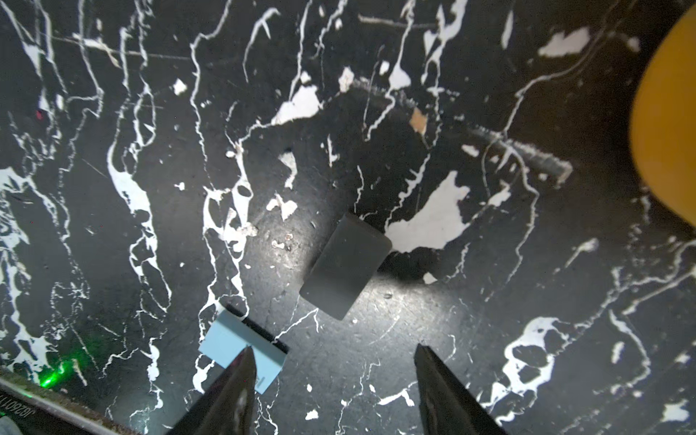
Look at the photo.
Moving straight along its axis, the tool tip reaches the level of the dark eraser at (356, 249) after 1.1 inches.
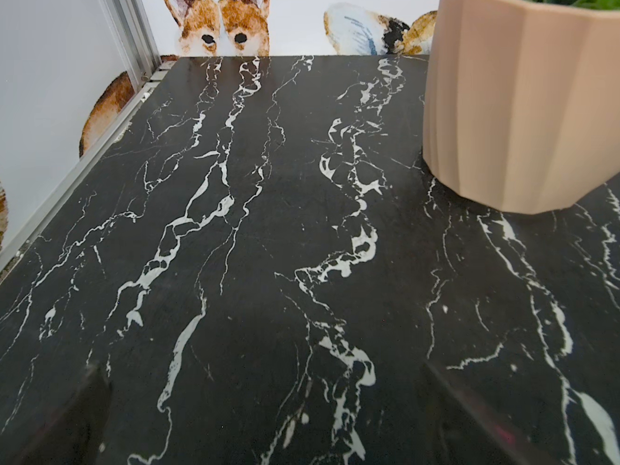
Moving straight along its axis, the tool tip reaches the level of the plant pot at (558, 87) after 3.3 inches.
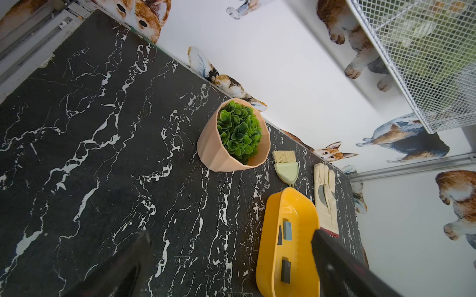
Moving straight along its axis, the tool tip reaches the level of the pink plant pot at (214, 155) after 8.3 inches.
